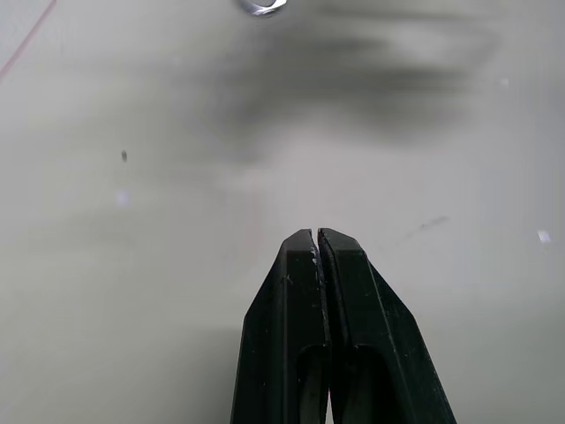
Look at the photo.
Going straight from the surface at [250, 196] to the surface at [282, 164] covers 2 centimeters.
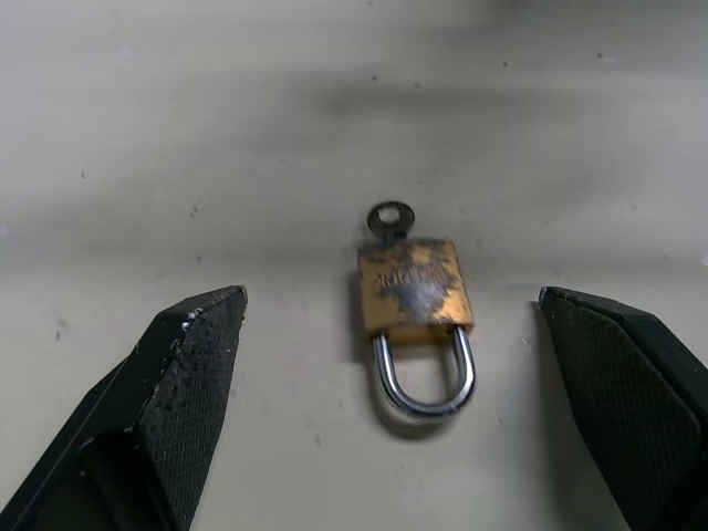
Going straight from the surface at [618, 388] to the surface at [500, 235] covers 5 centimeters.
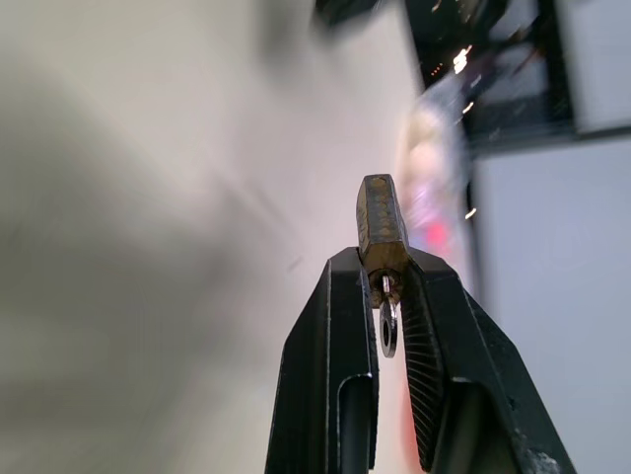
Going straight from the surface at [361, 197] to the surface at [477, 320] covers 5 centimeters.
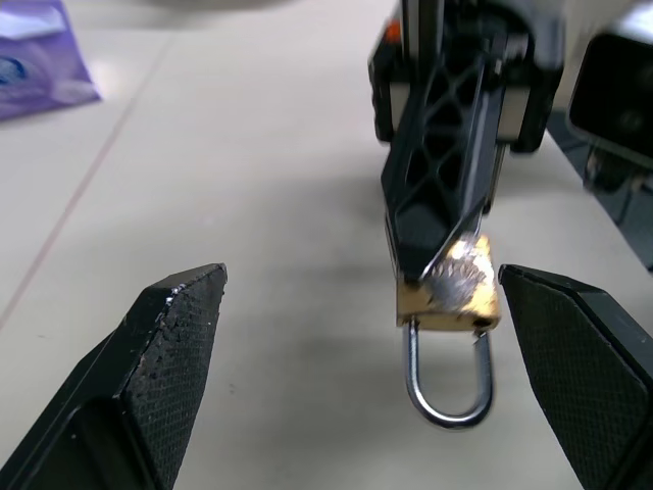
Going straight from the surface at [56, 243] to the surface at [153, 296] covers 23 centimeters.
